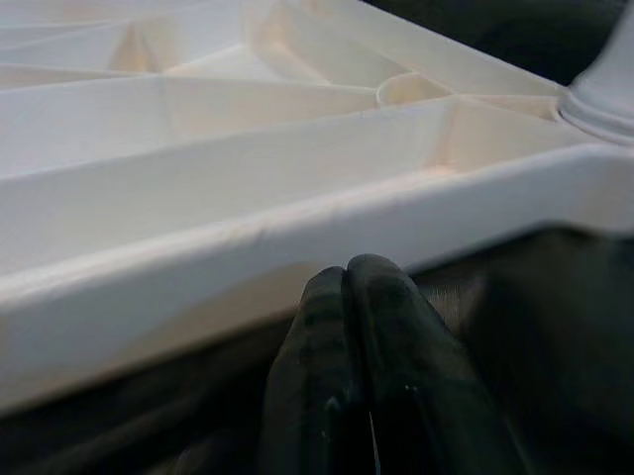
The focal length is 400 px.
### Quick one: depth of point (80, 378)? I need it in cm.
Somewhere near 9.4 cm.

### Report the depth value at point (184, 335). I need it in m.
Its depth is about 0.100 m.

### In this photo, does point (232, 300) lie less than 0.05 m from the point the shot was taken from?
No.

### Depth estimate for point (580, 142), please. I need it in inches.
The depth is 5.3 in.

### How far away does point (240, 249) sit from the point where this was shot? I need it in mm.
Maybe 92 mm.

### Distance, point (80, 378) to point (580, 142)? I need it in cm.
Straight line: 16.3 cm.

